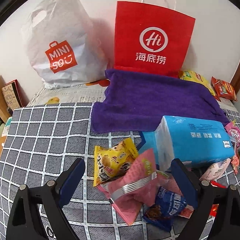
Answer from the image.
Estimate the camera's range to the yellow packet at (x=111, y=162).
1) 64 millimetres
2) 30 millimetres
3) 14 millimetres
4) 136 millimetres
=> 4)
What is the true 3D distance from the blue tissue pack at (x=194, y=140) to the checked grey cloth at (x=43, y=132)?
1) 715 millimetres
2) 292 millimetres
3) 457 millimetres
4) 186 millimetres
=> 2)
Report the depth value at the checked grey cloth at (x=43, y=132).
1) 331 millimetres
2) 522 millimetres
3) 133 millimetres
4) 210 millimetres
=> 4)
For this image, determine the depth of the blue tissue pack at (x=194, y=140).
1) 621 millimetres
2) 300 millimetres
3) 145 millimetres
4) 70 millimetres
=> 3)
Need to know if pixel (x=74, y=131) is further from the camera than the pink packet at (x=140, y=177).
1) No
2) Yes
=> 2)
